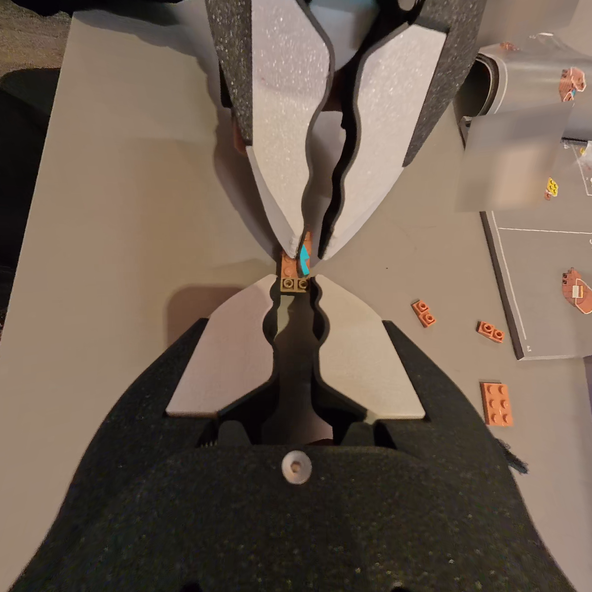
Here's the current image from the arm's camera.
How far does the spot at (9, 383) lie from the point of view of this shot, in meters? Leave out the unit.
0.12

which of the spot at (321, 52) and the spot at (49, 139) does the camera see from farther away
spot at (49, 139)

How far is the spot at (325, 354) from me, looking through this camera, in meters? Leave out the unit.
0.08

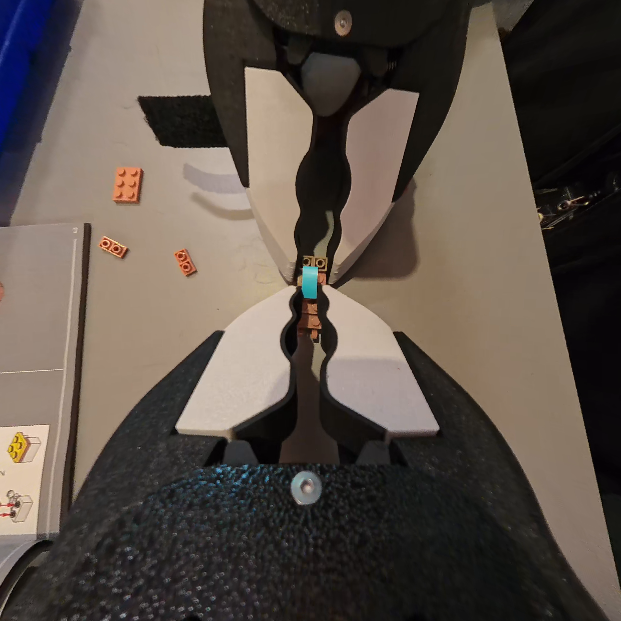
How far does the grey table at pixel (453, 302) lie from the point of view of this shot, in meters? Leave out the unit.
0.16

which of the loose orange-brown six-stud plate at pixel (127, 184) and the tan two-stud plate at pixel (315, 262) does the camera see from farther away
loose orange-brown six-stud plate

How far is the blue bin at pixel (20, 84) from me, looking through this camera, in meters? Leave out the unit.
0.18

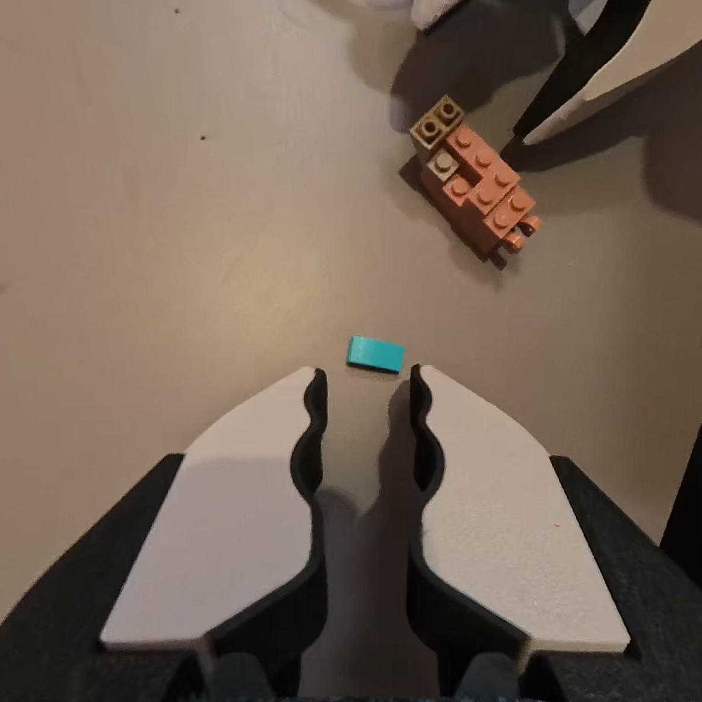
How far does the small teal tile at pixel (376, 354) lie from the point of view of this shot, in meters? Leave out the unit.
0.15

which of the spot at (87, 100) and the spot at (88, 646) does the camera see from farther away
spot at (87, 100)

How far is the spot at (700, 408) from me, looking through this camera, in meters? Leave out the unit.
0.17

